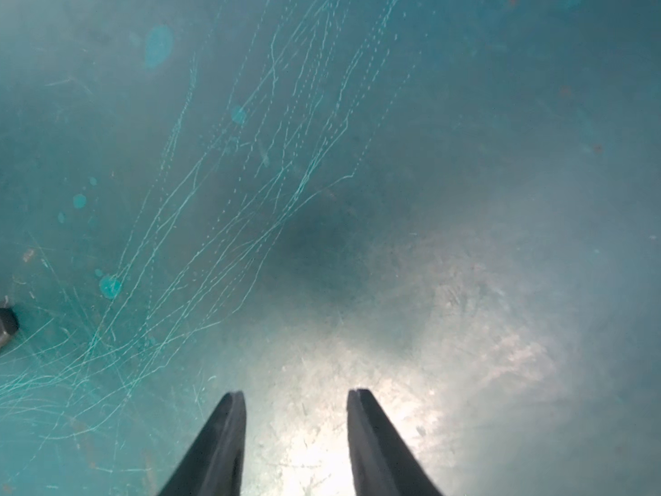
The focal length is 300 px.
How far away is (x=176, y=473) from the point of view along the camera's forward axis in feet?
0.197

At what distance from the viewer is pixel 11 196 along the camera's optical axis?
151mm

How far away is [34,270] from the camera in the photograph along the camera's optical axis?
0.499 feet

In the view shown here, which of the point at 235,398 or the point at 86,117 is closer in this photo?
the point at 235,398

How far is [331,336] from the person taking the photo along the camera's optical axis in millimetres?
143

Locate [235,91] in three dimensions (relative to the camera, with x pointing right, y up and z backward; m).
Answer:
(-0.046, 0.070, -0.140)

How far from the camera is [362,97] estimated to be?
137mm

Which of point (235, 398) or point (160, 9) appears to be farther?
point (160, 9)

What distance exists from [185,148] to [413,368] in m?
0.145

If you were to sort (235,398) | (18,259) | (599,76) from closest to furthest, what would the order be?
(235,398)
(599,76)
(18,259)

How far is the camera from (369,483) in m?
0.080

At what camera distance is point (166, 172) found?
0.145m

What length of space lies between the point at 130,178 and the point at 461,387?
0.183 m

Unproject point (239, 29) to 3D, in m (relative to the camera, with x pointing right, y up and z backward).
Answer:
(-0.044, 0.097, -0.139)

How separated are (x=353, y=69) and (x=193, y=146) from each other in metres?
0.082

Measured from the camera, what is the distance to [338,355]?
143 mm

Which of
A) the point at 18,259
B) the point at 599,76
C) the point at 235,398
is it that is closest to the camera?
the point at 235,398

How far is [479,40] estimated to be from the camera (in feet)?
0.436

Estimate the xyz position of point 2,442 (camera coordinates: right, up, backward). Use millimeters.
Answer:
(-198, -110, -158)

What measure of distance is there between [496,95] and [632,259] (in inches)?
3.07

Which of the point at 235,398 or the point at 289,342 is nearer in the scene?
the point at 235,398

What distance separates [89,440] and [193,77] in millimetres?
192

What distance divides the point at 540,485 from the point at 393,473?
0.377ft
